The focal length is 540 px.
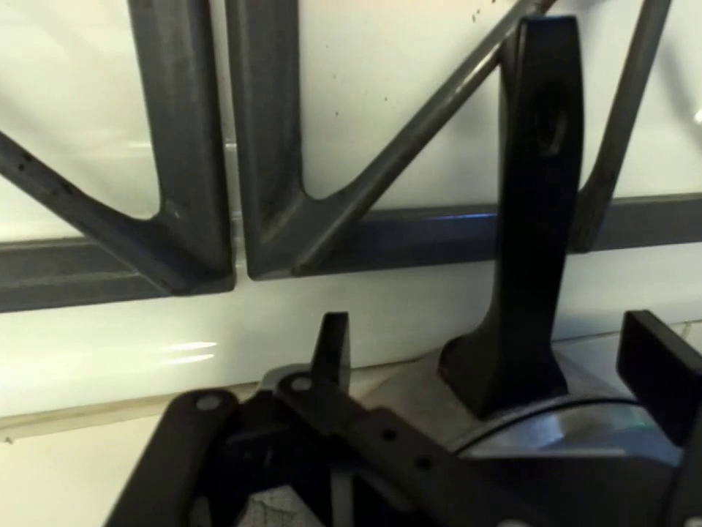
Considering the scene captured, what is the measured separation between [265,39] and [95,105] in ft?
0.210

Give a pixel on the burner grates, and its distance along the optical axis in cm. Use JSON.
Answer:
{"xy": [420, 240], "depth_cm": 18.5}

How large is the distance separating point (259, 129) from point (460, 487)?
0.112 metres

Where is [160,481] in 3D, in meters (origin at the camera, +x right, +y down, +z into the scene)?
(-0.031, 0.036, 0.090)

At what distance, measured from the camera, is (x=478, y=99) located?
19.2 cm

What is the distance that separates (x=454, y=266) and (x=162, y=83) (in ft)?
0.372

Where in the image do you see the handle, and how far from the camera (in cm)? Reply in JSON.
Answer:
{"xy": [539, 206], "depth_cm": 13.0}

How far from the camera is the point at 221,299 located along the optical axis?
0.184 metres

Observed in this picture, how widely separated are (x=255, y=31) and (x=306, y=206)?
0.050 metres

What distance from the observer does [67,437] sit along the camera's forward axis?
0.192 m

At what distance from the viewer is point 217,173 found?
0.159 meters

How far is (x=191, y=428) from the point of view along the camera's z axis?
0.104 m

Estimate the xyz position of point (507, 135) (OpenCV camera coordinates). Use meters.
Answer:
(0.036, -0.030, 0.121)

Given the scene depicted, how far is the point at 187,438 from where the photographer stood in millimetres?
100

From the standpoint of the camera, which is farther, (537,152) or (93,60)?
(93,60)

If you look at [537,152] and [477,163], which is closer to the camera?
[537,152]

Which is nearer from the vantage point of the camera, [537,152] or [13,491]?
[537,152]

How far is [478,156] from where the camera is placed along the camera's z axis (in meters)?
0.200

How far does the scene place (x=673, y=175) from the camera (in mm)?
220
